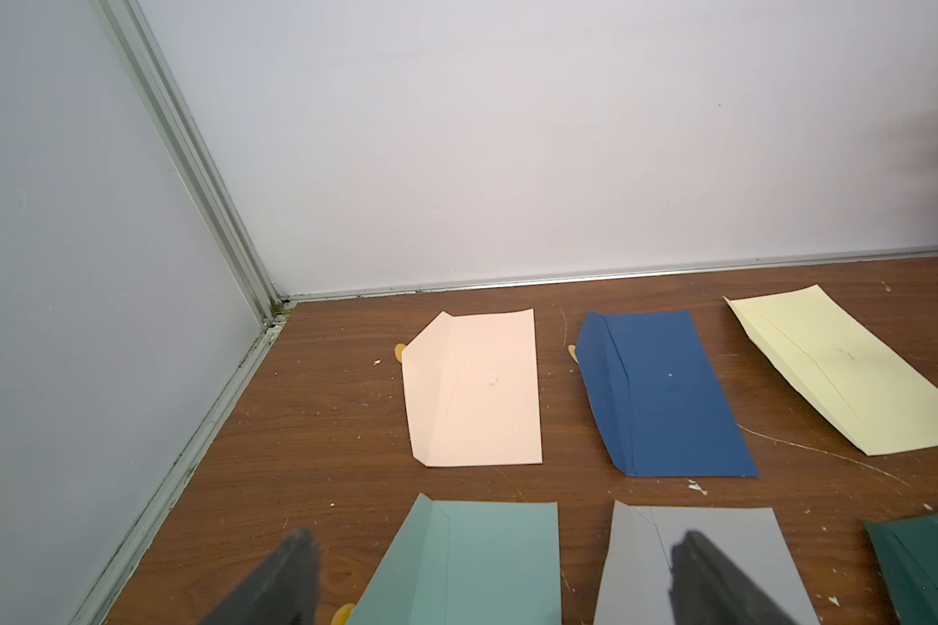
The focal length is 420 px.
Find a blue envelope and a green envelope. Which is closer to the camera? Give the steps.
Blue envelope: at (664, 416), depth ≈ 42.0 cm
Green envelope: at (467, 578), depth ≈ 32.6 cm
Comparison: 32.6 < 42.0
Answer: green envelope
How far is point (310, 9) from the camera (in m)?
0.483
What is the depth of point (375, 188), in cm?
59.5
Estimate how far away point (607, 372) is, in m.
0.444
